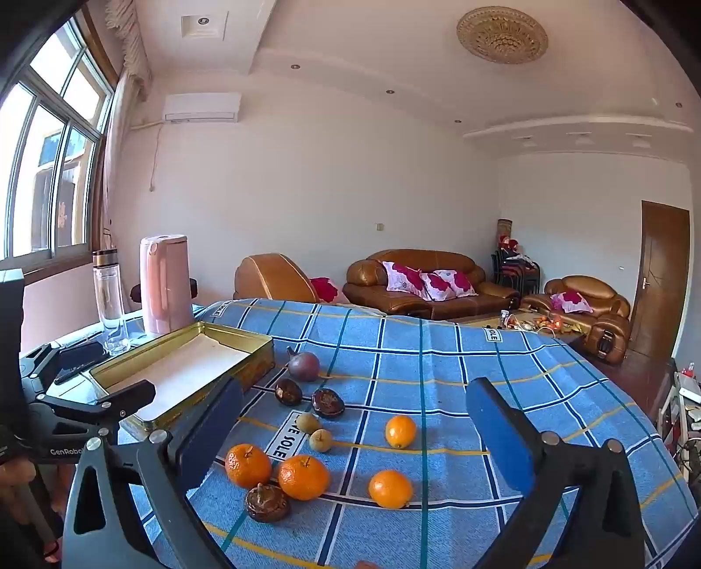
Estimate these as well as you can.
Camera-to-spot at 462,233 range?
a) 6.70 m b) 3.68 m c) 2.02 m d) 1.11 m
Answer: b) 3.68 m
Estimate the camera's range to the spot at 395,176.
a) 3.04 m b) 4.93 m c) 1.88 m d) 1.16 m
Answer: a) 3.04 m
distance camera the spot at 305,507
a) 0.41 m b) 0.86 m c) 0.19 m d) 0.09 m
Answer: c) 0.19 m
Based on this photo, what's the distance between the spot at 389,511 and the spot at 395,176?
a) 3.37 m b) 14.08 m c) 6.89 m
Answer: a) 3.37 m
If I'm looking through this camera, how far away is the spot at 389,511?
a) 0.37 m b) 0.10 m c) 0.19 m
Answer: c) 0.19 m
